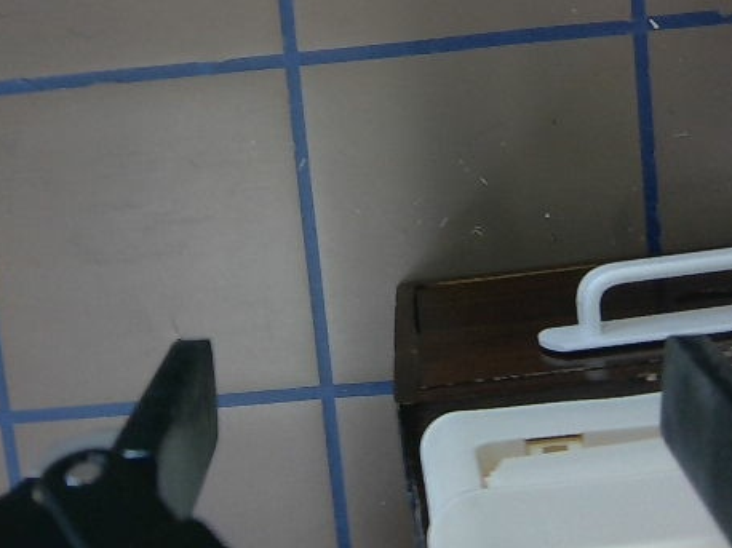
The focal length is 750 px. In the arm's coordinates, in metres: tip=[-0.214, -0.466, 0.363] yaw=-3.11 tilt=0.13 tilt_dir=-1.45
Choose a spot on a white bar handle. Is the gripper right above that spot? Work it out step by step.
White bar handle: pixel (590, 333)
Spot straight below the gripper: (420, 181)
Error right in the image: about 0.078 m
Error up in the image: about -0.057 m
Image right, in the arm's axes = (cos(yaw), sin(yaw)) = (cos(-3.11), sin(-3.11)) = (-1.000, -0.032)
Image up, in the arm's axes = (-sin(yaw), cos(yaw)) = (0.032, -1.000)
Move = error right * image right + error up * image up = 0.078 * (-1.000, -0.032) + (-0.057) * (0.032, -1.000) = (-0.080, 0.055) m
New position = tip + move = (-0.214, -0.466) + (-0.080, 0.055) = (-0.294, -0.411) m
Distance to move = sqrt((-0.080)^2 + 0.055^2) = 0.097 m
Lined up (within 0.02 m)? 0.097 >= 0.02, so no
